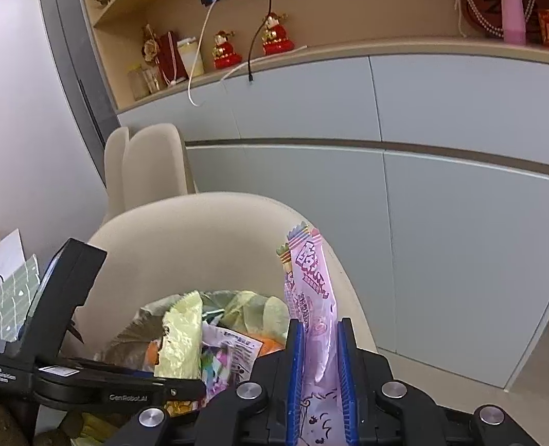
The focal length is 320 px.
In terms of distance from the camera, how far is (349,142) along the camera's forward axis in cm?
65.6

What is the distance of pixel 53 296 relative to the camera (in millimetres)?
145

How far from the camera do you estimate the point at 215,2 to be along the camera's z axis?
0.962 metres

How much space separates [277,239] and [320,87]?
0.457 meters

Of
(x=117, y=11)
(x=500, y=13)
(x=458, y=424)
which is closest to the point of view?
(x=458, y=424)

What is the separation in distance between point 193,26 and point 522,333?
5.057 ft

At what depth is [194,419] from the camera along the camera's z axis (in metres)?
0.070

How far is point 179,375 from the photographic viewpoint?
0.208 m

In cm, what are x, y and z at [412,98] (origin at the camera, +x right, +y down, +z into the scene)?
(23.8, -22.9, 50.1)

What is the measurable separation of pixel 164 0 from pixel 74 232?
5.530 ft

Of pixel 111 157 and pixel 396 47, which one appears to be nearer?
pixel 396 47

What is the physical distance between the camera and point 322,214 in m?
0.818

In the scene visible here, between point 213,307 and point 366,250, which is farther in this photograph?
point 366,250

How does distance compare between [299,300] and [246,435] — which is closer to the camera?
[246,435]

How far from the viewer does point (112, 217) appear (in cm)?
144.5

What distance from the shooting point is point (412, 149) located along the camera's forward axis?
22.10 inches

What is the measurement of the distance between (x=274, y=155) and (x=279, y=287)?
22.84 inches

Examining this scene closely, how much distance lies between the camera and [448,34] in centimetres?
59.5

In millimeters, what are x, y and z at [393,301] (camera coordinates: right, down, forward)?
(334, 221, 833)

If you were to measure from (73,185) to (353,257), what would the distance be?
6.705ft

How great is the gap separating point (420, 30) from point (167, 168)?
0.754m

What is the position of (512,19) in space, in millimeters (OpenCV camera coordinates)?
(418, -401, 375)

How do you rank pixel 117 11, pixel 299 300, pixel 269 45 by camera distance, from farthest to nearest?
pixel 117 11
pixel 269 45
pixel 299 300
